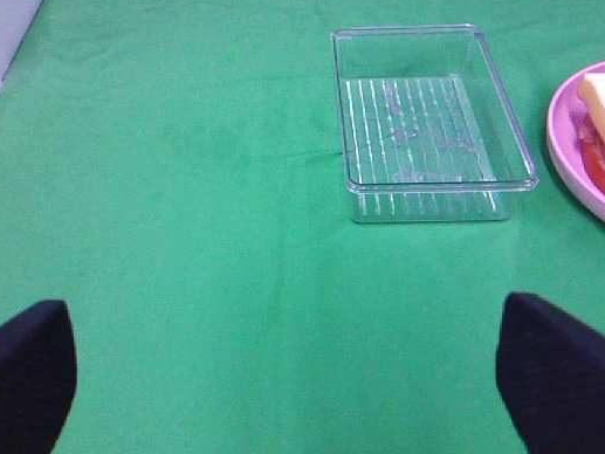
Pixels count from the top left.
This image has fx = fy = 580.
camera proximity the spot at <308, 247> vs the spot at <98, 16> ... the spot at <308, 247>
the spot at <39, 42> camera distance ... 22.7 inches
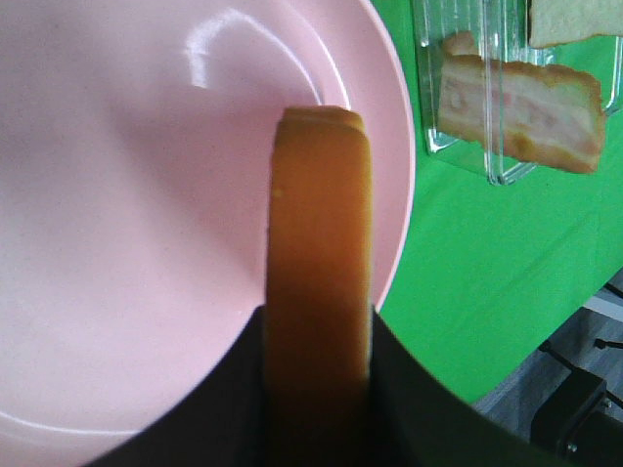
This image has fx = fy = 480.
camera proximity the spot at <243, 106> vs the spot at <421, 39> ... the spot at <243, 106>
the spot at <423, 187> camera distance ... 11.1 inches
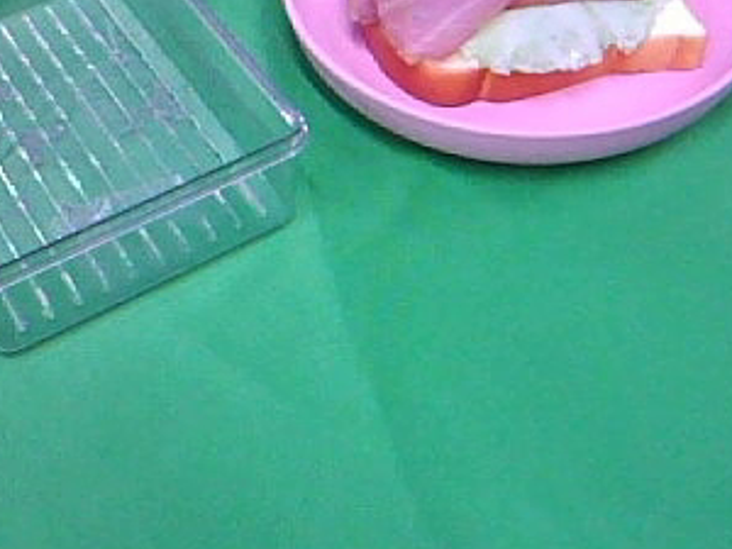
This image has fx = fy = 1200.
the spot at <352, 435> camera distance ... 16.0 inches
